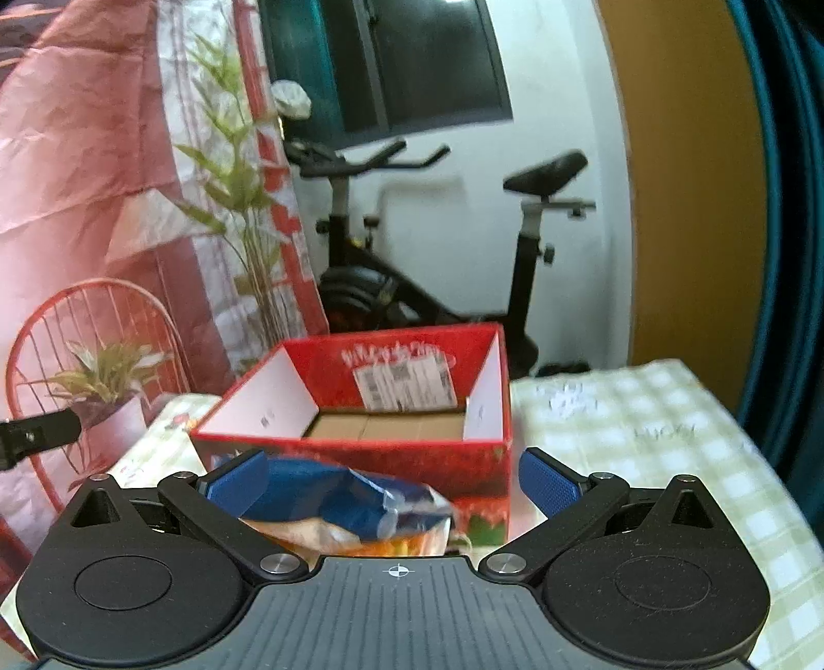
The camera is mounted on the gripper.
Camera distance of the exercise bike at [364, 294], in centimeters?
The distance from the camera to the exercise bike at [364, 294] is 119.8 cm.
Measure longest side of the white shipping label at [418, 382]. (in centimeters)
The estimate for the length of the white shipping label at [418, 382] is 12.8 cm.
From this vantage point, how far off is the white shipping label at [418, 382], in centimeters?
The distance from the camera to the white shipping label at [418, 382] is 50.8 cm.
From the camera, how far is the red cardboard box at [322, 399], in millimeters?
The camera sees the red cardboard box at [322, 399] at a depth of 558 mm.
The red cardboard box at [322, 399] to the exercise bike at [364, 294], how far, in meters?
The distance from the red cardboard box at [322, 399] to the exercise bike at [364, 294] is 0.693 m.
